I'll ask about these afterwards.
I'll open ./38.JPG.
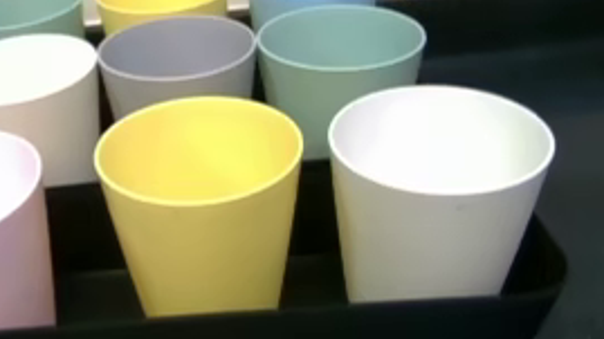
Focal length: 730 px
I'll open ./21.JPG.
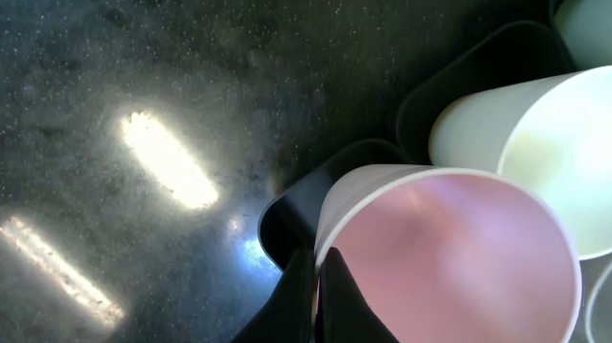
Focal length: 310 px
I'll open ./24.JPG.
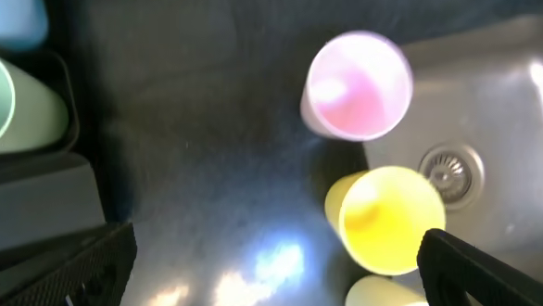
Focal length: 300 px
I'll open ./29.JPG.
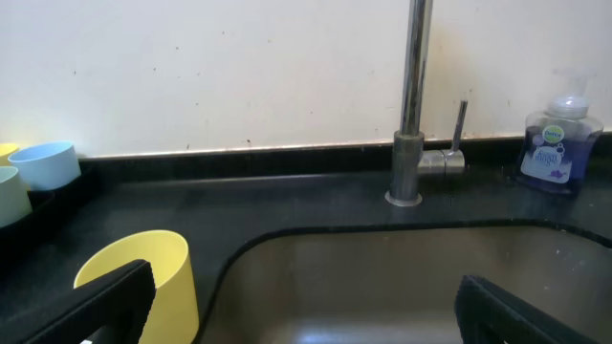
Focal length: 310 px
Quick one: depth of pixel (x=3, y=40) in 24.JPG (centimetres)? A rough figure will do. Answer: 24 cm.
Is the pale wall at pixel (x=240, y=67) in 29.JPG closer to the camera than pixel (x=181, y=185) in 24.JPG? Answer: Nope.
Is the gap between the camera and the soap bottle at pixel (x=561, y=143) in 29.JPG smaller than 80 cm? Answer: Yep.
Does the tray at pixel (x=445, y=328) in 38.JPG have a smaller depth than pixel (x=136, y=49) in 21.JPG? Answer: Nope.
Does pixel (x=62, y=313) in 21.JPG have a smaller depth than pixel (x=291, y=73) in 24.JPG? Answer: Yep.
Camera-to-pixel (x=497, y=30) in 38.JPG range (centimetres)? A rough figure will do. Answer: 60 cm.
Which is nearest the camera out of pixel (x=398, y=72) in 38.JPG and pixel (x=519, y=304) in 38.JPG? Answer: Pixel (x=519, y=304) in 38.JPG.
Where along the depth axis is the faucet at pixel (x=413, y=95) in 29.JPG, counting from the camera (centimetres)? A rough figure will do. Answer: 36 cm.
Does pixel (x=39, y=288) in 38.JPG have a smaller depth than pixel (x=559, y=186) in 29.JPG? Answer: Yep.
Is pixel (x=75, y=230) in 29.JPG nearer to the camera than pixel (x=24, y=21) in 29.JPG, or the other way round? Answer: Pixel (x=75, y=230) in 29.JPG.
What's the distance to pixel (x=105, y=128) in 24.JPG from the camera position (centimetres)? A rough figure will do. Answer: 28 cm.
